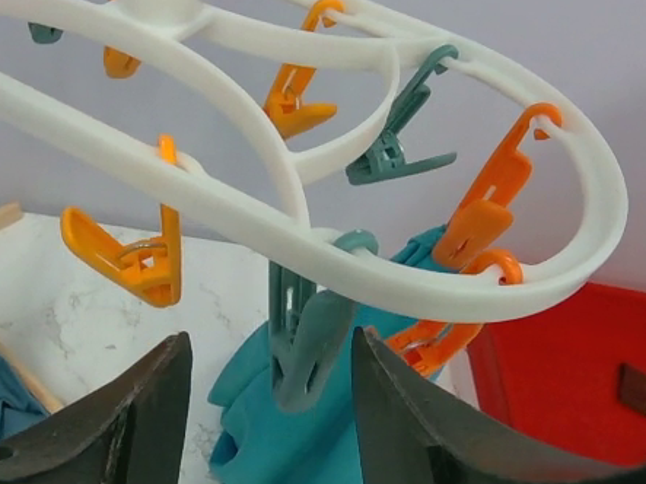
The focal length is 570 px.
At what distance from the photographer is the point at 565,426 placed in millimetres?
707

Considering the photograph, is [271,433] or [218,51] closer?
[271,433]

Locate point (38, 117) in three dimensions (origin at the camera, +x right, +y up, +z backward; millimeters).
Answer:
(-71, 31, -138)

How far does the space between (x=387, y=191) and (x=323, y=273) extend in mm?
572

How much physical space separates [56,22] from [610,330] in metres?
0.840

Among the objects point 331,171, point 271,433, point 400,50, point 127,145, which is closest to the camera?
point 127,145

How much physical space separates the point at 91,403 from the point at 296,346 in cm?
7.2

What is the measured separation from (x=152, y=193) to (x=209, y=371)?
1.671 ft

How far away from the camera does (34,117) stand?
0.138 m

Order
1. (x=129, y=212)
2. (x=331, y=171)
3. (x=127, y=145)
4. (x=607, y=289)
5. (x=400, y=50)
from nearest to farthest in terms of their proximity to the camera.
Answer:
(x=127, y=145) → (x=331, y=171) → (x=400, y=50) → (x=129, y=212) → (x=607, y=289)

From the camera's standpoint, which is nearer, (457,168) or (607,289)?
(457,168)

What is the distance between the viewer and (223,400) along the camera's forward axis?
446mm

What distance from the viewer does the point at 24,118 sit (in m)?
0.139

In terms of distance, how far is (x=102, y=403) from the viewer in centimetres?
9.3

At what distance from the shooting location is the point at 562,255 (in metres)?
0.150

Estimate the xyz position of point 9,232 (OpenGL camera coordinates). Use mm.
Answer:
(-370, 12, -645)

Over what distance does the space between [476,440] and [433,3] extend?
0.508 m

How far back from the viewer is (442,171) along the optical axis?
67.6 cm

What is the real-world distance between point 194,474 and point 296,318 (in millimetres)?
448

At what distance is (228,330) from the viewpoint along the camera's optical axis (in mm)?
654

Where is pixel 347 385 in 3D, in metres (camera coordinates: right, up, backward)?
(0.013, -0.076, -0.301)

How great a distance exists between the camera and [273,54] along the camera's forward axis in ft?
0.635

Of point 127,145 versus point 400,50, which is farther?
point 400,50
